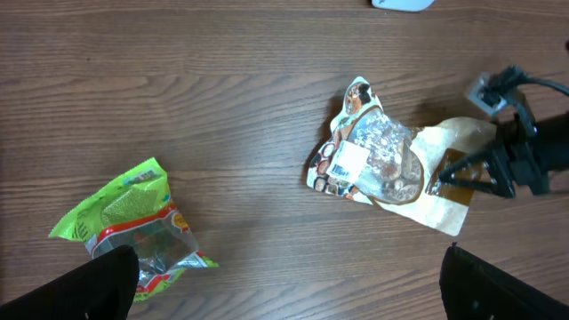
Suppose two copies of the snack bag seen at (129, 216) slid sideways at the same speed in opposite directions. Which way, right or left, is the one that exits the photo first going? left
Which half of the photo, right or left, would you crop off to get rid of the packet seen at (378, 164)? right
